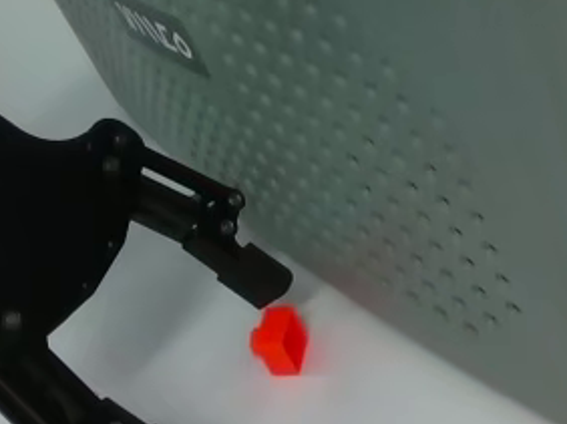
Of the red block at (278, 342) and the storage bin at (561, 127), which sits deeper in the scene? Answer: red block
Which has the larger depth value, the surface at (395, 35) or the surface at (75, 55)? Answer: surface at (75, 55)
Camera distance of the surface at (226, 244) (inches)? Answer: 14.8
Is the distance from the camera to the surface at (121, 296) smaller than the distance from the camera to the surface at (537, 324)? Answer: No
